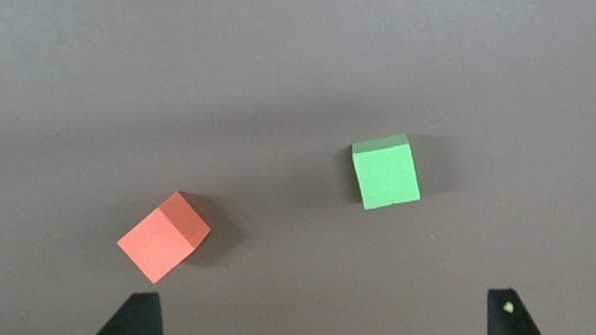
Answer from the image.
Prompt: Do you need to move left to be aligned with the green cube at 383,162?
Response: No.

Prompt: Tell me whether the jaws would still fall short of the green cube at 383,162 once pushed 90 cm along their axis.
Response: No.

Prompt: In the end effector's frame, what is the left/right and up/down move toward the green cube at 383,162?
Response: Right: 3.5 cm; down: 5.3 cm.

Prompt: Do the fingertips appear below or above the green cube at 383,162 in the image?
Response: Below.

